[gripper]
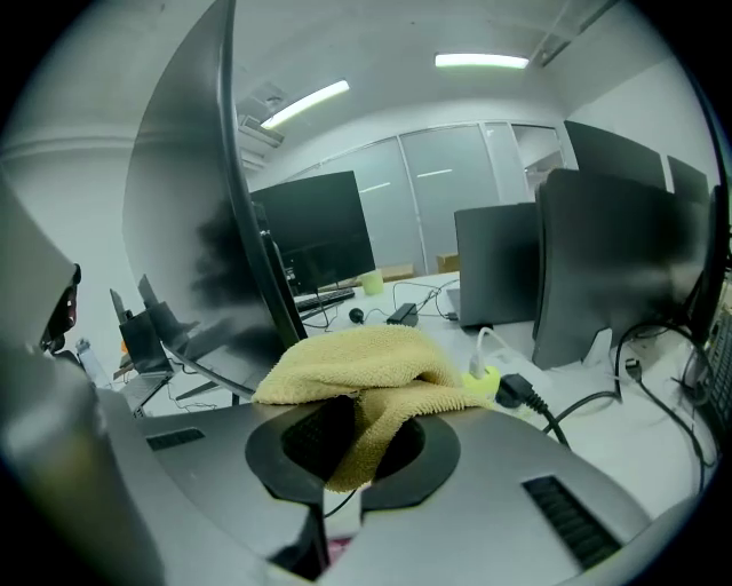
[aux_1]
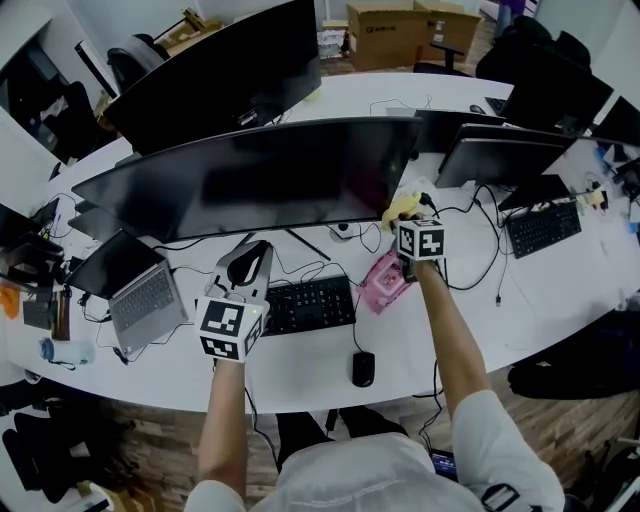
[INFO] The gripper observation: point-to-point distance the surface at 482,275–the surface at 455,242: 2.30m
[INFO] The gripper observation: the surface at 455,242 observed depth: 2.20m
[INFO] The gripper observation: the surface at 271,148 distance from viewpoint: 2.24m
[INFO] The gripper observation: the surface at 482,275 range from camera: 0.28m
